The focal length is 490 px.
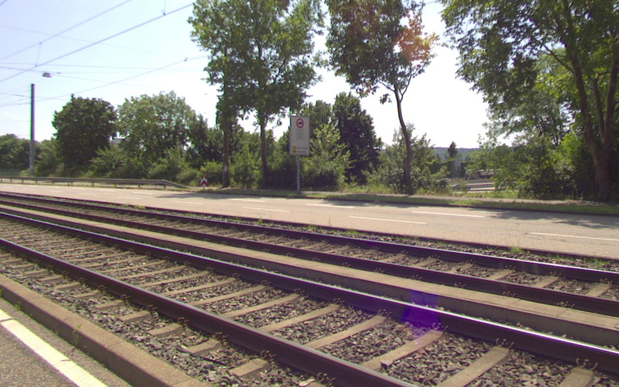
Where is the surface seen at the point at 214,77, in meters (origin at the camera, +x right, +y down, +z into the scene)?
(-7.30, -8.81, 38.44)

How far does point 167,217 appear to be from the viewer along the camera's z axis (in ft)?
49.3

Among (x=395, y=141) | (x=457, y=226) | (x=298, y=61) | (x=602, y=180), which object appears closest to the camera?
(x=457, y=226)

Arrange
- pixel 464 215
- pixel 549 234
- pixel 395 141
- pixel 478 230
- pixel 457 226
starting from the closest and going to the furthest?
pixel 549 234
pixel 478 230
pixel 457 226
pixel 464 215
pixel 395 141

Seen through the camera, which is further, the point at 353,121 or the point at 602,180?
the point at 353,121

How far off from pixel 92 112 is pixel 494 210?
56.4 metres

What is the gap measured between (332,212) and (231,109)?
2016cm

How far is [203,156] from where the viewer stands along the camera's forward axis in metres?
51.9

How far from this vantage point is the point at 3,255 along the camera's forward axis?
9.26 meters

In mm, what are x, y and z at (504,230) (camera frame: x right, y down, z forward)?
(4973, 919, 12016)

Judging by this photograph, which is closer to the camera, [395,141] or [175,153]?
[395,141]

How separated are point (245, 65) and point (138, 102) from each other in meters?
24.8

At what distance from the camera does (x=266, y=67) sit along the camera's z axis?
112ft

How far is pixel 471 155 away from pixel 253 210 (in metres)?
47.6

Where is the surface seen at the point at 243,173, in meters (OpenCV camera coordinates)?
(-5.39, -1.65, 41.44)

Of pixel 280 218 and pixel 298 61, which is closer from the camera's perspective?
pixel 280 218

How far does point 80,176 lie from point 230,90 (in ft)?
95.8

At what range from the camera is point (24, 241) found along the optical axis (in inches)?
443

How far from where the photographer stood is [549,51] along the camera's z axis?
24576 millimetres

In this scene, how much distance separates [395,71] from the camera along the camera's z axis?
26.2m

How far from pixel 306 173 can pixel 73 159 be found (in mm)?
38805

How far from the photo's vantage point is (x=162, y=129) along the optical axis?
5471 centimetres

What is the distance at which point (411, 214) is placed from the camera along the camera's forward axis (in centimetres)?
1690
